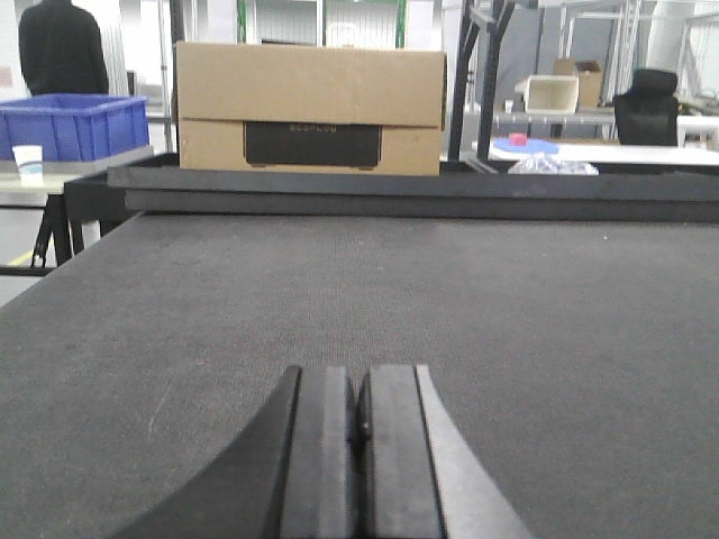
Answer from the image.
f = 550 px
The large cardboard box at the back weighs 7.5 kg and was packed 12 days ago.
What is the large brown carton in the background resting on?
It is resting on the dark raised ledge at the far edge of the black surface.
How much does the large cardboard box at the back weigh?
7.5 kg
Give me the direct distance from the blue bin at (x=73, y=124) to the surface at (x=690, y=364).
Approx. 57.9 inches.
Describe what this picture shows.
A gripper reaches out over an empty dark surface in a workspace, with a large cardboard box, a blue bin, a white cup and an office chair in the background.
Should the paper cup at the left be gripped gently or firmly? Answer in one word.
Gently
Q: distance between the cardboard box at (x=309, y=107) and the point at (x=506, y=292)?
Approx. 19.1 inches.
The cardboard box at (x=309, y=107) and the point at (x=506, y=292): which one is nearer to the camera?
The point at (x=506, y=292).
